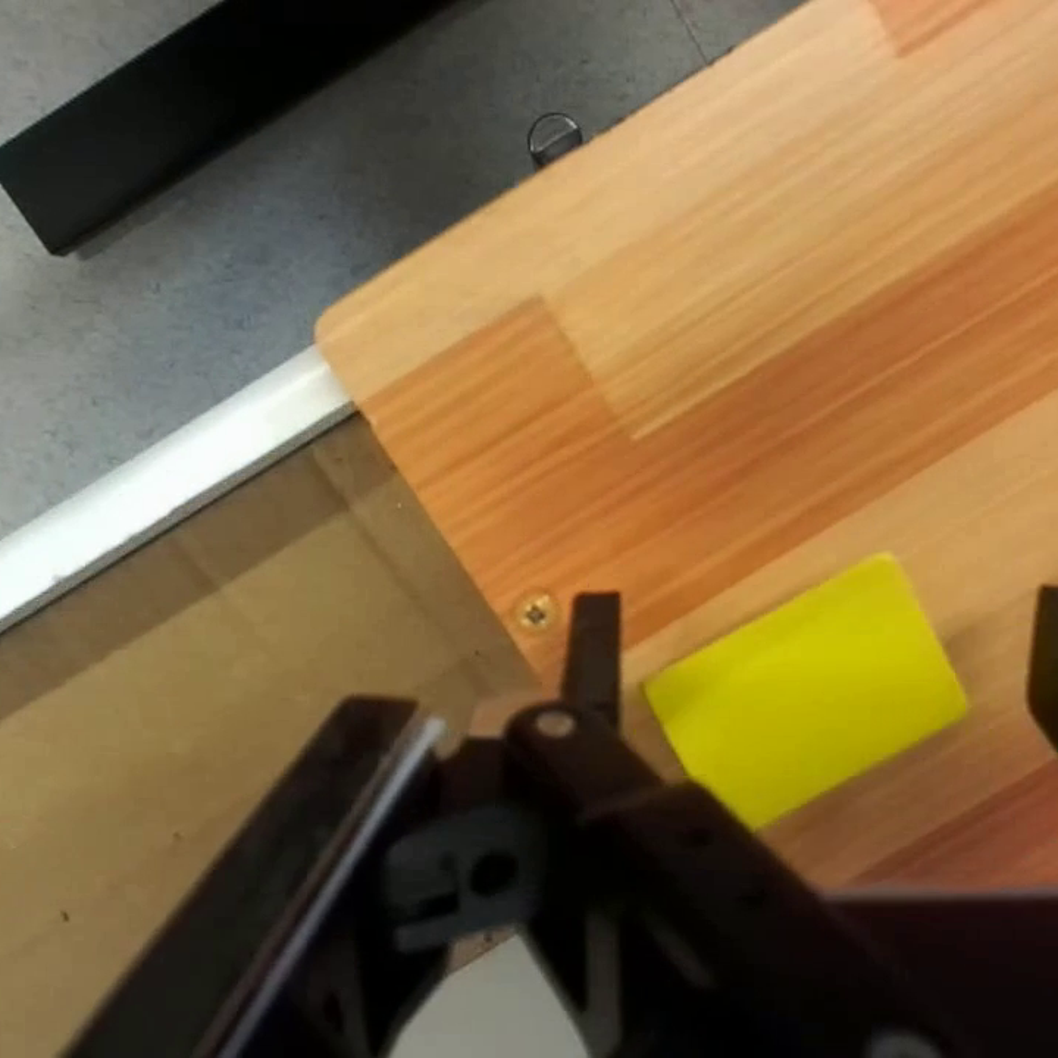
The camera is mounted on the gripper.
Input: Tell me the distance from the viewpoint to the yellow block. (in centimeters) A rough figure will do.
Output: 19 cm
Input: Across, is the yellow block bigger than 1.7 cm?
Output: yes
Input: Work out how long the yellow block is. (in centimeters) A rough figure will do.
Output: 5 cm
